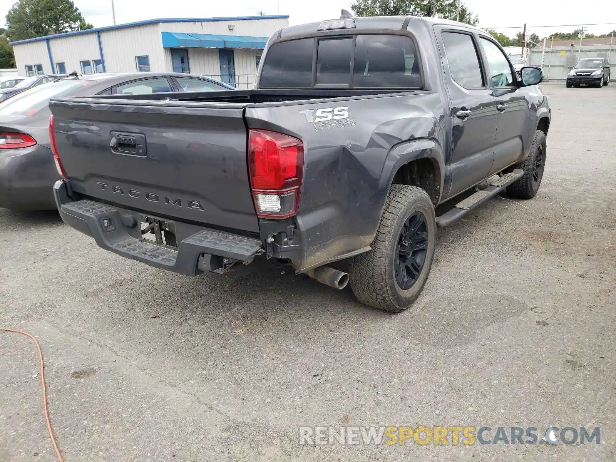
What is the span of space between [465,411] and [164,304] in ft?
7.46

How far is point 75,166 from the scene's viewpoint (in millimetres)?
3312

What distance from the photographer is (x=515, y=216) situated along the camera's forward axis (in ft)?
18.2

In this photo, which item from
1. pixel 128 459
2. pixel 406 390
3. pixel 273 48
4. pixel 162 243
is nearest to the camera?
pixel 128 459

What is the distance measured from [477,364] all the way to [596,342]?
84 centimetres

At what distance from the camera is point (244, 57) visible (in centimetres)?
2362

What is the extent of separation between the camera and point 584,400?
2.51m

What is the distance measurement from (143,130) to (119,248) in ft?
2.65

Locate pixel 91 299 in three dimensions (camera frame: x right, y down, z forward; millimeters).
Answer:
(-1697, 535, 3781)

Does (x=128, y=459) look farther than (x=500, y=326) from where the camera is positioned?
No

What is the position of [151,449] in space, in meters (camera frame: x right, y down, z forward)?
(-0.73, 1.02, 2.26)

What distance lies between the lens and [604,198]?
610cm

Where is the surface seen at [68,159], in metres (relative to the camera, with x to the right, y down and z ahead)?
(-1.66, -0.49, 3.34)

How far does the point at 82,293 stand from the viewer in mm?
3889

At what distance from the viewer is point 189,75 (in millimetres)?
6969

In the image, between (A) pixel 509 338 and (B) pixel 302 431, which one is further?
(A) pixel 509 338

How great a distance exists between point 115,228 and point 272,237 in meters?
1.24

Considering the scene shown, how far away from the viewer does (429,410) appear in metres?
2.47

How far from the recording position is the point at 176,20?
20.6 meters

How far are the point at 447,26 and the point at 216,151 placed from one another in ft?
8.41

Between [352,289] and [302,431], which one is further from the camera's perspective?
[352,289]

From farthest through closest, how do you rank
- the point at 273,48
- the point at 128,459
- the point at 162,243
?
the point at 273,48, the point at 162,243, the point at 128,459

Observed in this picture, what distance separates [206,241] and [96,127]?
1.10m
